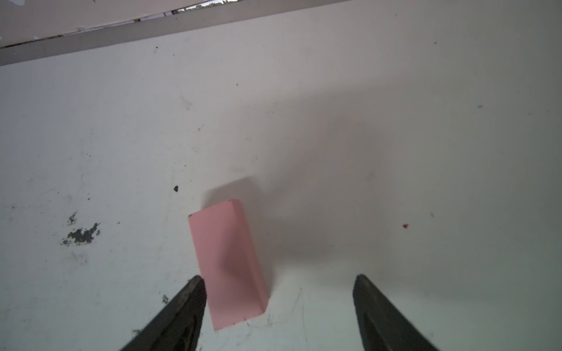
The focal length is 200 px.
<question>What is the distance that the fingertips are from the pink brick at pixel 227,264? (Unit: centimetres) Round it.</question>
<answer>3 cm.</answer>
